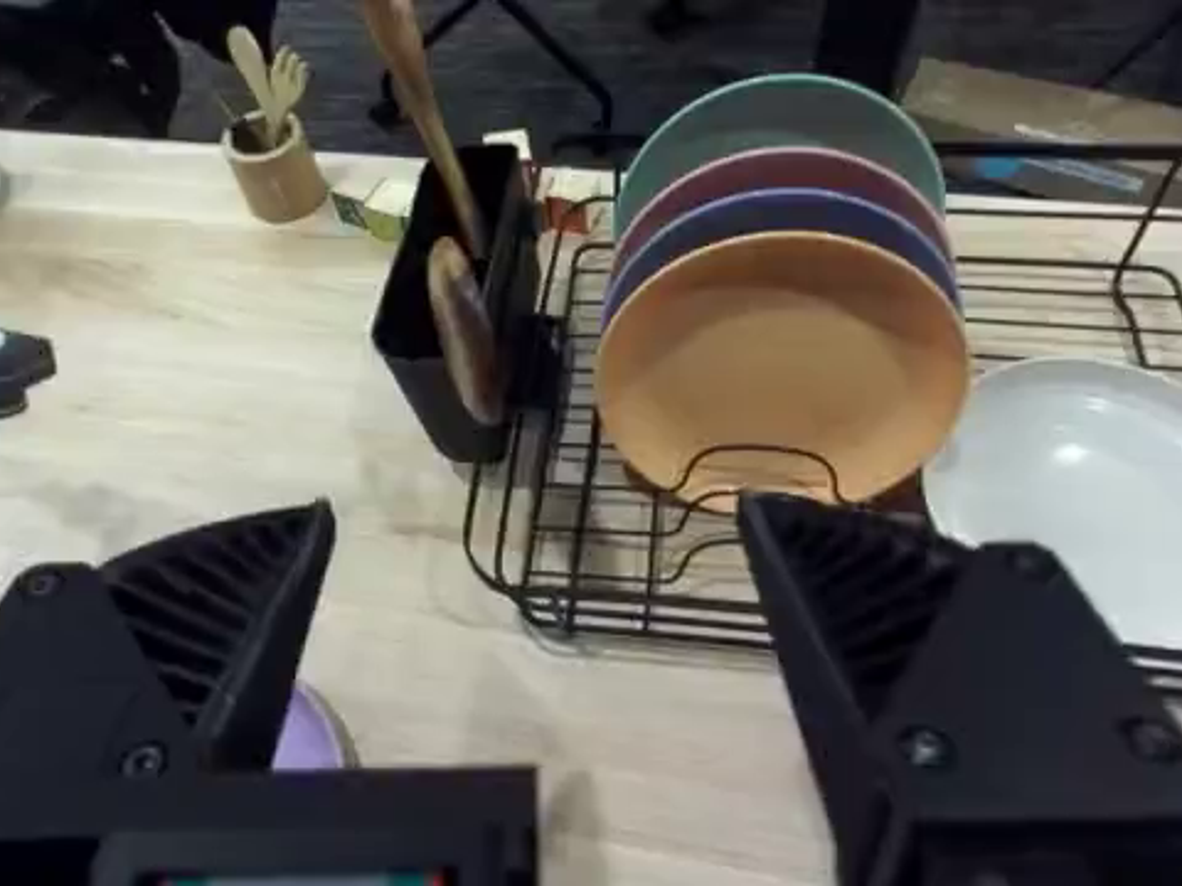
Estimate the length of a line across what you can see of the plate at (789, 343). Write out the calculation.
Real size ≈ 17.3 cm
Edges: (596, 386), (966, 351)
Size in the image = √((966 - 596)² + (386 - 351)²) = 372 px
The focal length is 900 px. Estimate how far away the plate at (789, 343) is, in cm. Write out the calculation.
Distance = focal length · real size / size in the image = 900 · 17.3 / 372 = 41.9 cm
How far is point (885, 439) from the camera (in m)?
0.463
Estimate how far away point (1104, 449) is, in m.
0.485
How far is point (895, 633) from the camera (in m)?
0.140
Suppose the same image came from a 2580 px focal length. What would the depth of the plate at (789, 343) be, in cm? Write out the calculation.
Distance = focal length · real size / size in the image = 2580 · 17.3 / 372 = 120.0 cm
